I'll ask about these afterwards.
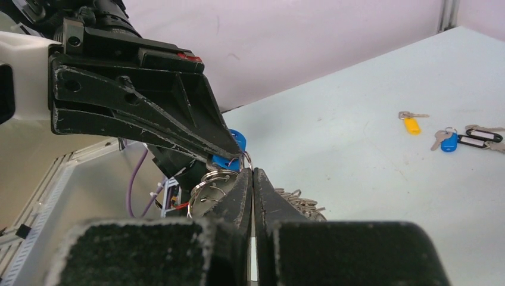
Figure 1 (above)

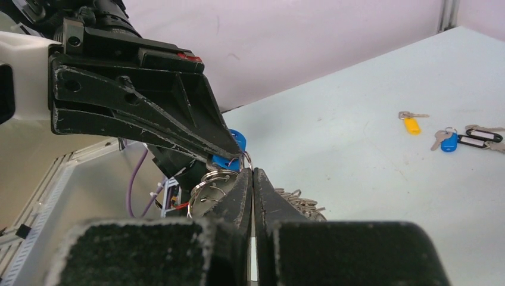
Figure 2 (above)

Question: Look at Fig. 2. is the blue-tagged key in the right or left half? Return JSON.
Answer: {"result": "right"}

